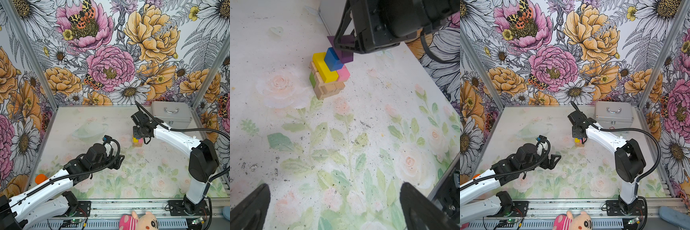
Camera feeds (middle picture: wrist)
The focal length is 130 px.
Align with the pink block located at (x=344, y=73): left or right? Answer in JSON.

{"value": "right"}

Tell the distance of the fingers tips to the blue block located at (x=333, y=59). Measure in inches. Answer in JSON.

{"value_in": 8.6}

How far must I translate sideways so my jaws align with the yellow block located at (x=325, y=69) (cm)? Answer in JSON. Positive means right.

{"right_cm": -1.8}

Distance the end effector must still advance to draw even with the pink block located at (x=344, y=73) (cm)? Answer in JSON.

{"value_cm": 22.8}

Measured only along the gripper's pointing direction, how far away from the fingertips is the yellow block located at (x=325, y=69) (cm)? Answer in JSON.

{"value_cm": 21.8}

